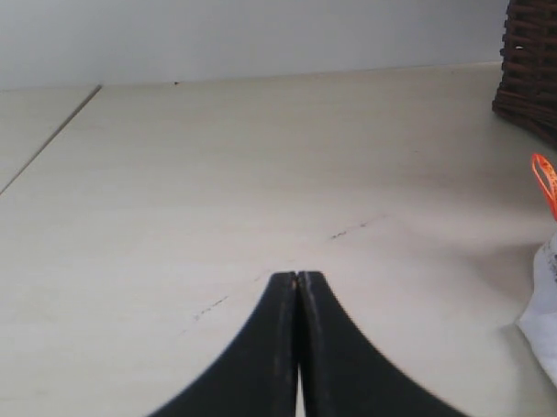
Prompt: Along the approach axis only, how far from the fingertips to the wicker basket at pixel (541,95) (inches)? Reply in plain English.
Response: Depth-wise, along the approach, the wicker basket at pixel (541,95) lies in front of the fingers by 13.9 in.

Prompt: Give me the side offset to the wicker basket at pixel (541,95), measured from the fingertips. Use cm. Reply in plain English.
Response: Compared with the fingertips, the wicker basket at pixel (541,95) sits off to the side by 24.6 cm to the right.

